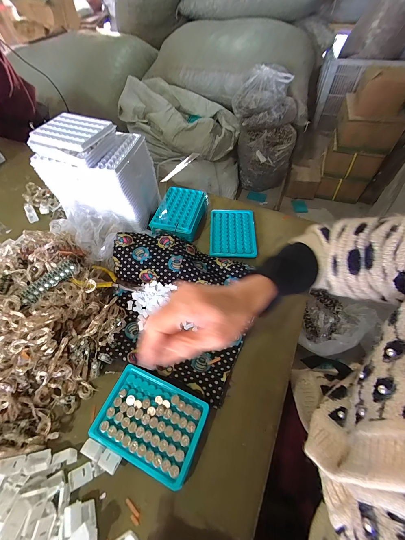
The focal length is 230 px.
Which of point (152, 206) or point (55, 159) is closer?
point (55, 159)

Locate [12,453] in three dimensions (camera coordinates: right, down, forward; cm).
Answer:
(-23.9, 23.2, 28.8)

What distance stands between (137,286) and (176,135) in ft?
4.20

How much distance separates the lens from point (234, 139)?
5.169ft

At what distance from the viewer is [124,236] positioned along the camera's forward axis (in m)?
0.45

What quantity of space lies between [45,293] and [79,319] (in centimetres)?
7.0

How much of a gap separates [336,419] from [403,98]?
177.9 cm

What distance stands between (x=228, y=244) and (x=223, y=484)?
385mm

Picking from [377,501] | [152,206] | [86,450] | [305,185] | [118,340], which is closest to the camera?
[377,501]

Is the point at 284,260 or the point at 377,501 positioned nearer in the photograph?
the point at 377,501

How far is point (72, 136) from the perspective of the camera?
387mm

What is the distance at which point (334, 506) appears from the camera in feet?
0.79

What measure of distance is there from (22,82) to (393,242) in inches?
59.85

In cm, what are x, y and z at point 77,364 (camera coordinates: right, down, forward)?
(-19.8, 14.9, 36.1)

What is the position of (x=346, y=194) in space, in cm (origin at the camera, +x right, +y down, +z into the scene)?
(103.1, -53.7, 163.7)

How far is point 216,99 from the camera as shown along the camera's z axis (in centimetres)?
171.7

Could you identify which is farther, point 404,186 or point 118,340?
point 404,186

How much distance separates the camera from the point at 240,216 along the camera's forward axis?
0.53m

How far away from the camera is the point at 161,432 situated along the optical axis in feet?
0.97

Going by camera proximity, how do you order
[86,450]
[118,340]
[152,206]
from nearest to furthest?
1. [86,450]
2. [118,340]
3. [152,206]

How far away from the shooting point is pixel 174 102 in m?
1.49

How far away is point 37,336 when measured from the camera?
339 millimetres

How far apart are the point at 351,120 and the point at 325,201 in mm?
532
